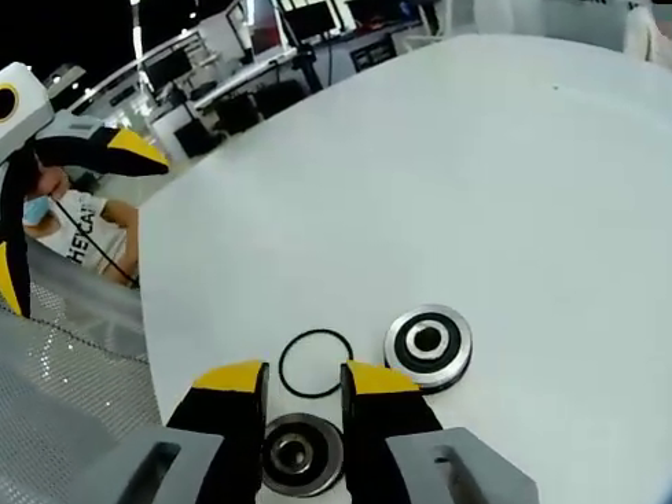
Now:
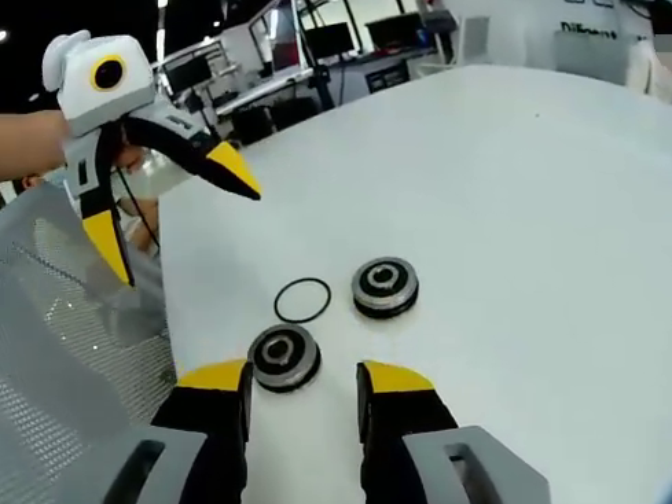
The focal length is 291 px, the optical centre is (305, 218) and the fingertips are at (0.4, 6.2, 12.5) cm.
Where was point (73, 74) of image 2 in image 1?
out of view
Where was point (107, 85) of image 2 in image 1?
[4, 115]
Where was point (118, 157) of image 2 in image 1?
[38, 184]
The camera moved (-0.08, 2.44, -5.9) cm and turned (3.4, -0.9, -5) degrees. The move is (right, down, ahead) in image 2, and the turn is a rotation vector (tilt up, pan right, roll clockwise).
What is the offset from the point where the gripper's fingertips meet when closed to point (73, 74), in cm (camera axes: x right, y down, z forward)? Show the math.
Same point in image 1: out of view, so can't triangulate
Depth by eye ≈ 13.2 cm
Right of the camera ≈ -15.7 cm
Down from the camera ≈ -9.8 cm
From the fingertips = (right, down, depth) − fingertips = (-15.7, -9.8, 13.2) − (0.4, 6.2, 12.5) = (-16.1, -16.0, 0.7) cm
Between the fingers? no
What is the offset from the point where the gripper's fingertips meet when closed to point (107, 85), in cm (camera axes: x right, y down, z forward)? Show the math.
Same point in image 1: (4, 115)
Lens distortion: too large to triangulate
Depth by eye ≈ 15.8 cm
Right of the camera ≈ -14.2 cm
Down from the camera ≈ -9.6 cm
From the fingertips = (right, down, depth) − fingertips = (-14.2, -9.6, 15.8) − (0.4, 6.2, 12.5) = (-14.6, -15.8, 3.3) cm
Between the fingers? no
